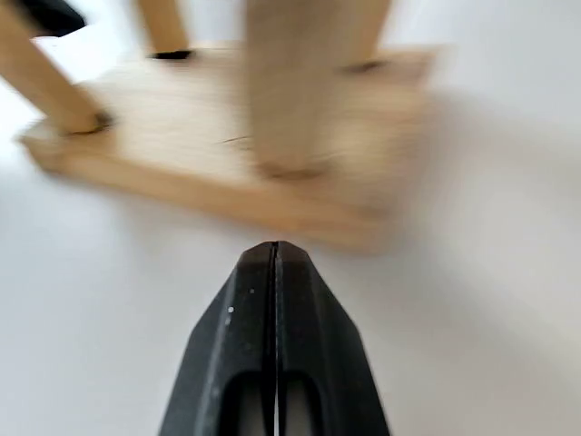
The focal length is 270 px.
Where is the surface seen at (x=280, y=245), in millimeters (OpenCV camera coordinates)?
(-1, 4, 85)

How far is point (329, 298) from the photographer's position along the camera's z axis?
0.068 m

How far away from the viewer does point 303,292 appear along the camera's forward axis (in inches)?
2.58

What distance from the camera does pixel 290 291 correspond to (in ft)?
0.216

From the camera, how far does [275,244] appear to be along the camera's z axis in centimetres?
8.5

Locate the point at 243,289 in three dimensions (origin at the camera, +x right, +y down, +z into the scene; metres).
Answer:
(-0.010, 0.013, 0.066)

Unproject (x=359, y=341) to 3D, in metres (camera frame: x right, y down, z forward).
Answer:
(0.017, 0.024, 0.061)

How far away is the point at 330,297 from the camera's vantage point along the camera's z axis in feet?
0.230

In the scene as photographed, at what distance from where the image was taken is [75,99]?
0.158 m

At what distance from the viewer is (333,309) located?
6.4 centimetres

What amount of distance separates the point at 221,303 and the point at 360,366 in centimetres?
3.4

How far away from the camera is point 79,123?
164 millimetres

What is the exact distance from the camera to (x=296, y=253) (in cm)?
7.8
